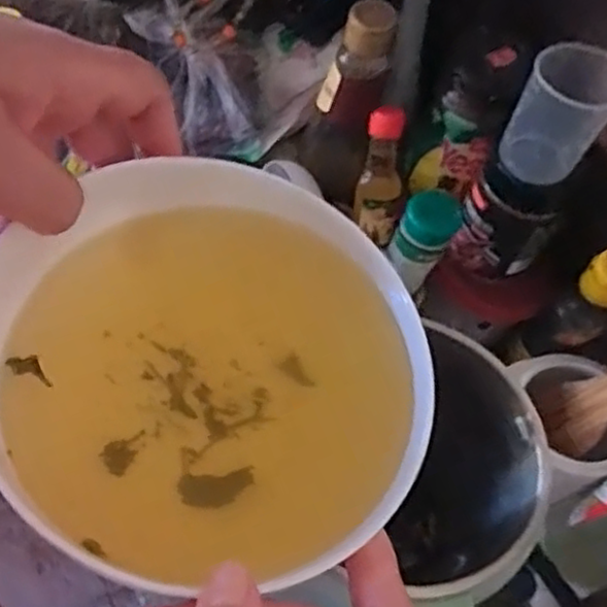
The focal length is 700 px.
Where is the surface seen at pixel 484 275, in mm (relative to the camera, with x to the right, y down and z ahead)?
(132, -18, 564)

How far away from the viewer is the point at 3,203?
0.712 feet

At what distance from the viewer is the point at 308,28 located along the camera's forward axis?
606 millimetres

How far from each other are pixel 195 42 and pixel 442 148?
0.215m

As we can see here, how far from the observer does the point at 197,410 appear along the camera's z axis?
27.0cm

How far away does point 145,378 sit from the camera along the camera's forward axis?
27.0cm

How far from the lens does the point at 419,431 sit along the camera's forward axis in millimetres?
246

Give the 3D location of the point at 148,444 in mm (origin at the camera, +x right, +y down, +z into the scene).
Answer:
(-60, 55, 258)

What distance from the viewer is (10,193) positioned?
0.708 feet

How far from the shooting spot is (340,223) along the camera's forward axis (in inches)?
11.25

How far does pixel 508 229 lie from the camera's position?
517 millimetres

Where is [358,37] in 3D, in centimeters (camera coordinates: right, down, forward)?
(3.1, -17.3, 49.7)

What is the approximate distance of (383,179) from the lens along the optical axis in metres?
0.563

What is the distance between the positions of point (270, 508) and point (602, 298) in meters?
0.340

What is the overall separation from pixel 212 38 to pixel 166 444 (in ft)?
1.366
